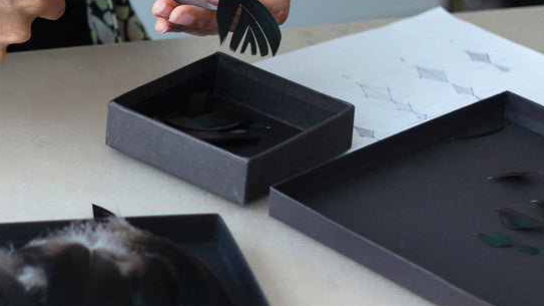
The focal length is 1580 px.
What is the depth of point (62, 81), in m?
1.016
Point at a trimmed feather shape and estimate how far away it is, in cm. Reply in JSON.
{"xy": [246, 24], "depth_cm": 96.6}
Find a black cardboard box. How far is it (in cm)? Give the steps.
Location: (240, 162)
Edges: (107, 120), (352, 131)
Span in pixels = sqrt((352 - 107)^2 + (131 - 120)^2) = 245 px
Physical span: about 14.0 cm
Depth = focal length * physical span / span in pixels = 1580 * 14.0 / 245 = 90.3 cm
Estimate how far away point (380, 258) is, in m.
0.814
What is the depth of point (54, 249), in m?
0.794
